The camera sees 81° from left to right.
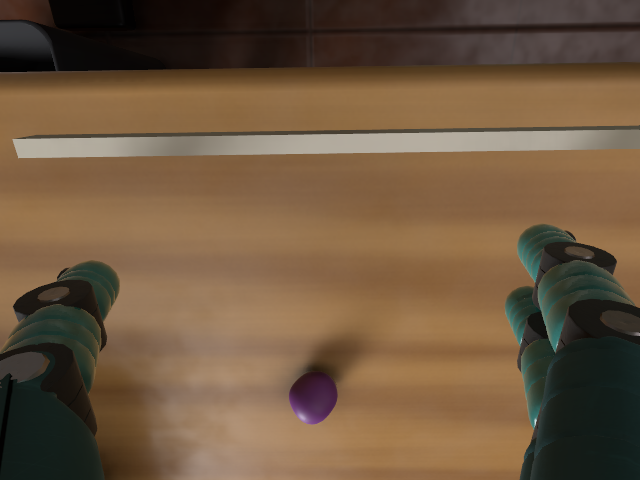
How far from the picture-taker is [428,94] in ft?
0.546

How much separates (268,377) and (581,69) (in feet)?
0.739

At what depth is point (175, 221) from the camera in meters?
0.190

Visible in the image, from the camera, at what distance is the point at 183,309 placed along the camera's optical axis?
210 mm

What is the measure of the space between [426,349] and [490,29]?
0.860 m

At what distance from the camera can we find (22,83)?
0.166 metres

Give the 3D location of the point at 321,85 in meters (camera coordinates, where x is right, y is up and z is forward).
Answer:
(0.001, 0.068, 0.166)

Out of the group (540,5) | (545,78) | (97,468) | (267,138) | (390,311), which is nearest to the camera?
(97,468)

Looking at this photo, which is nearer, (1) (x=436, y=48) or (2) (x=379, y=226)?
(2) (x=379, y=226)

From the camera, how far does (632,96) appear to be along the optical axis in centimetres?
16.7

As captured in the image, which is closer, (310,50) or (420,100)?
(420,100)

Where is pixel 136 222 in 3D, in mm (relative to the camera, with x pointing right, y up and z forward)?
(-93, 9, 190)

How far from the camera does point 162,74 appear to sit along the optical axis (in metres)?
0.167

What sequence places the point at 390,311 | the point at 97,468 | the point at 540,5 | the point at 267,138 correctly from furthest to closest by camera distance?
the point at 540,5 → the point at 390,311 → the point at 267,138 → the point at 97,468

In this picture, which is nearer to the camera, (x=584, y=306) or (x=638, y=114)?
(x=584, y=306)

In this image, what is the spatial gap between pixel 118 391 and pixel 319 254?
0.156m

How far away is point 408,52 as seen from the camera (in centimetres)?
84.1

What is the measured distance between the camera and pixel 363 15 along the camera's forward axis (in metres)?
0.814

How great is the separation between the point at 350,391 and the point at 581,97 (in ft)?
0.644

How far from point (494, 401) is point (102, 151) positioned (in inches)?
9.83

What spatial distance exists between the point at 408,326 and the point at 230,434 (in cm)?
13.9

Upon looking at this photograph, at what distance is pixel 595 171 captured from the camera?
18.0 centimetres

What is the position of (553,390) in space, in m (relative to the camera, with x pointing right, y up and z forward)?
(0.037, -0.024, 0.060)
